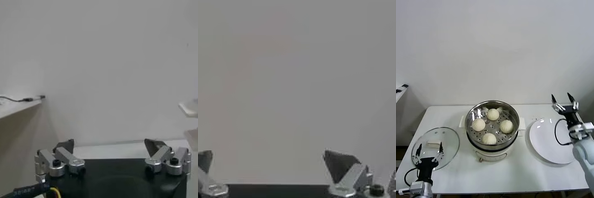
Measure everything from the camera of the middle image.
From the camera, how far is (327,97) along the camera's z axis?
1.421 feet

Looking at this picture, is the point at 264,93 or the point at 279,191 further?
the point at 264,93

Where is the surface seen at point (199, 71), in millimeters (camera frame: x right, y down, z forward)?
(-147, -41, 427)

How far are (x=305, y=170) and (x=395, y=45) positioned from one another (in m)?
0.22

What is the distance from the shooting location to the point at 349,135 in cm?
43.5

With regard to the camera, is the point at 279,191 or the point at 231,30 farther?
the point at 231,30

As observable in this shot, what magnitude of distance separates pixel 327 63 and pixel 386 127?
0.12 metres

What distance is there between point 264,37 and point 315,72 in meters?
0.09

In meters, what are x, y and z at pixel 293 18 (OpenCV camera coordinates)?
(-0.006, -0.120, 0.437)

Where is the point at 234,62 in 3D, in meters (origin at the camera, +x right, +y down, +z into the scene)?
(-0.093, -0.054, 0.428)

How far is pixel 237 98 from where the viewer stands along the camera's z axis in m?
0.42

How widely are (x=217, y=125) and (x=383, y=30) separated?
28.0 centimetres

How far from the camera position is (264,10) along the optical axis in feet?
1.43

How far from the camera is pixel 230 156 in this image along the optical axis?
0.42 metres

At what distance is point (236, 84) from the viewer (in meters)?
0.43

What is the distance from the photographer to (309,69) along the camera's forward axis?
433 millimetres

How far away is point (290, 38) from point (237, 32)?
79mm

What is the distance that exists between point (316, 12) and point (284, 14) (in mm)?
47

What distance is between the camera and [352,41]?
1.446ft

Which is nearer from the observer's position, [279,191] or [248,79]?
[279,191]

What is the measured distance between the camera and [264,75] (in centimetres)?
42.9
